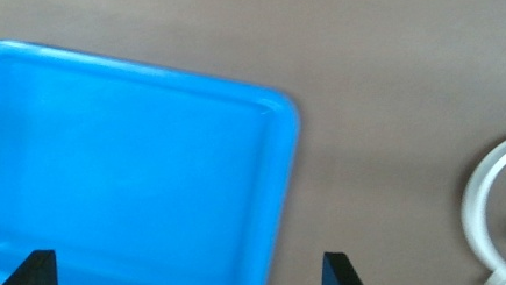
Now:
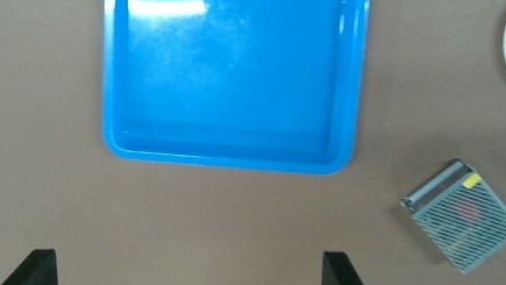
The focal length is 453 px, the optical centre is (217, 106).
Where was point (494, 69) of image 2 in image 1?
[448, 232]
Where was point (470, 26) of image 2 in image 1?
[424, 175]
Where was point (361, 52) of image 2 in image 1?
[279, 195]
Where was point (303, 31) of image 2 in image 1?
[214, 153]
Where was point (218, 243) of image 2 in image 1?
out of view
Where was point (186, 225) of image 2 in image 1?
out of view
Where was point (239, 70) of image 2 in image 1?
[131, 189]
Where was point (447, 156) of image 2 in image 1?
out of view
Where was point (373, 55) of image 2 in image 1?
[300, 194]
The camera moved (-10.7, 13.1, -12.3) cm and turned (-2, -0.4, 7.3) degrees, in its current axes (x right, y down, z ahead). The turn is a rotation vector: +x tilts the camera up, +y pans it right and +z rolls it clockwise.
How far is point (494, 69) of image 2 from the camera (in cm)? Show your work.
In image 1: (448, 232)
Lens distortion: small
Without the rotation = (448, 232) rotated by (2, 0.4, -7.3) degrees = (463, 185)
Parallax in y = 185 − 69 = 116 px
Pixels from centre = 185 − 106 = 79 px
Depth = (focal length × move down − pixels from centre × move ahead) / parallax = (453 × 13.1 − 79 × (-12.3)) / 116 = (5934.3 − (-971.7)) / 116 = 6906 / 116 = 59.5 cm
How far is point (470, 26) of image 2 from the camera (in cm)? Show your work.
In image 1: (424, 175)
Lens distortion: small
Without the rotation = (424, 175) rotated by (2, 0.4, -7.3) degrees = (433, 132)
Parallax in y = 132 − 26 = 106 px
Pixels from centre = 132 − 106 = 26 px
Depth = (focal length × move down − pixels from centre × move ahead) / parallax = (453 × 13.1 − 26 × (-12.3)) / 106 = (5934.3 − (-319.8)) / 106 = 6254.1 / 106 = 59.0 cm
